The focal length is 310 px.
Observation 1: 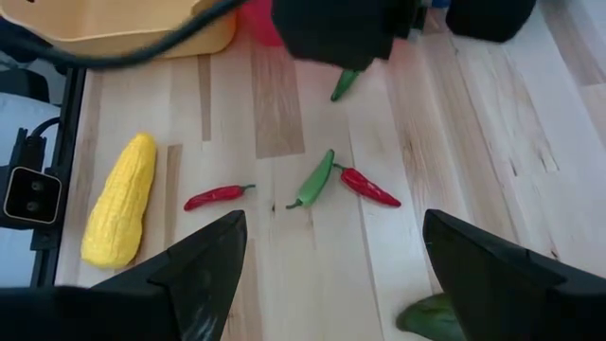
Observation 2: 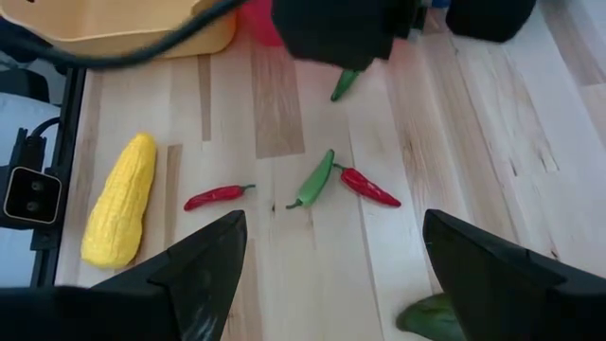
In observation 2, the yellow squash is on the left.
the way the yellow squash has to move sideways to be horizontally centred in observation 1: right.
